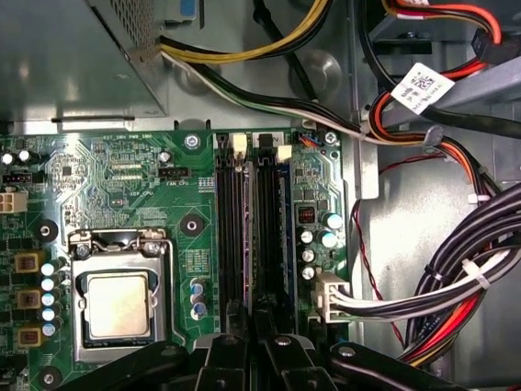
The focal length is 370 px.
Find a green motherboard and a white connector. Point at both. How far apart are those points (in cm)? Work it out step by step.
Green motherboard: pixel (21, 201), depth ≈ 18.1 cm
White connector: pixel (325, 281), depth ≈ 17.1 cm
Offset across the image ≈ 15.4 cm
Depth offset = 18.1 - 17.1 = 1.0 cm
Total distance = √(offset across the image² + depth offset²) = √(15.4² + 1.0²) = 15.4 cm
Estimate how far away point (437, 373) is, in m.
0.14
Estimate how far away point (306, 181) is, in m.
0.19
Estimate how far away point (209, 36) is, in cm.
20.3
